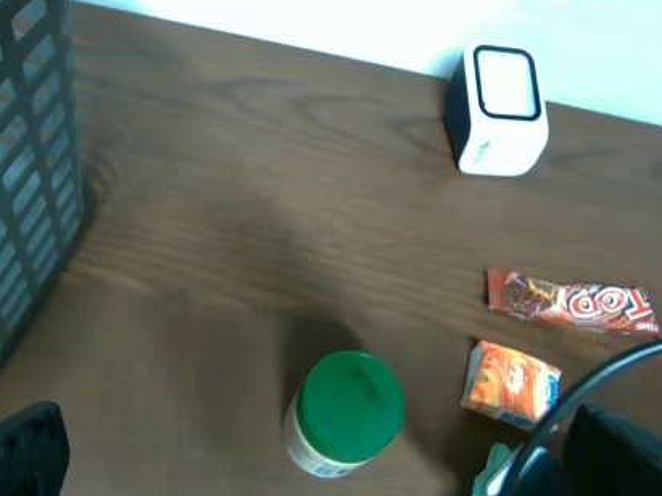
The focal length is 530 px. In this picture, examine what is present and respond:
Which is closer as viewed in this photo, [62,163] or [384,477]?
[62,163]

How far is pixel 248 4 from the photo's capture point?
1.897 ft

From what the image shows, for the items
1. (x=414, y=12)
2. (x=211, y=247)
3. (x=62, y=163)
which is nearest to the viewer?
(x=62, y=163)

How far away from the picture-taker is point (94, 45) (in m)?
0.545

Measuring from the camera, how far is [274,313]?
43.0cm

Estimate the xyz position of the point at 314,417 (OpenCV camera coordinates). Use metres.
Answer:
(-0.010, 0.102, 0.313)

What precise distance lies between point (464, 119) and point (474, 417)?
0.294m

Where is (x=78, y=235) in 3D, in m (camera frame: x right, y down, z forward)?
(-0.211, -0.010, 0.428)

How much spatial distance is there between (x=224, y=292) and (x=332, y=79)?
29.7 cm

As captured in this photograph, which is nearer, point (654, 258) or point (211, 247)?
point (211, 247)

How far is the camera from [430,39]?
0.605 meters

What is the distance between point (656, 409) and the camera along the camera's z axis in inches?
18.13

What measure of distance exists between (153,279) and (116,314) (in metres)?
0.041

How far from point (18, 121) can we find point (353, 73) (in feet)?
1.411

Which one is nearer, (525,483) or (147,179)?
(525,483)

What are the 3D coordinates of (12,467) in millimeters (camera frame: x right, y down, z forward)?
(-51, 35, 81)

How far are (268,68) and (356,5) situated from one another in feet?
0.390

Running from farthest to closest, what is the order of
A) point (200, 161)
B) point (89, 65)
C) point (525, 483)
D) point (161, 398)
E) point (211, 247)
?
point (89, 65) > point (200, 161) > point (211, 247) > point (161, 398) > point (525, 483)

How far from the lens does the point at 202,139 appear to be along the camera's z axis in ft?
1.673

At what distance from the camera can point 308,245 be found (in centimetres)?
47.2

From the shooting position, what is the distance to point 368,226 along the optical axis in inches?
19.62

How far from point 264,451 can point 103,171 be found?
28.3cm

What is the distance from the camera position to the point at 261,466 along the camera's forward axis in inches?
14.45
